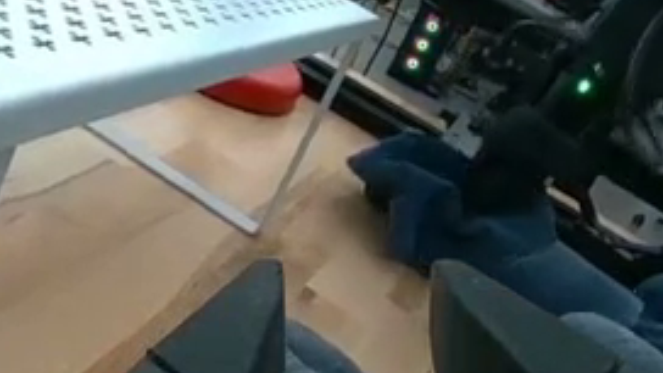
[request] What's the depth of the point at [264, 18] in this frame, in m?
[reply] 0.327
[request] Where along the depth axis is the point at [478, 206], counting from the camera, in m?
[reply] 0.565
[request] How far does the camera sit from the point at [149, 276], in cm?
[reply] 40.7
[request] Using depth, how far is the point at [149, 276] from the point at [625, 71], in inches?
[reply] 12.6
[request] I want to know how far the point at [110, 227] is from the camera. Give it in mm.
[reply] 429
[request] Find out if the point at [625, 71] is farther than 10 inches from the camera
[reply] yep
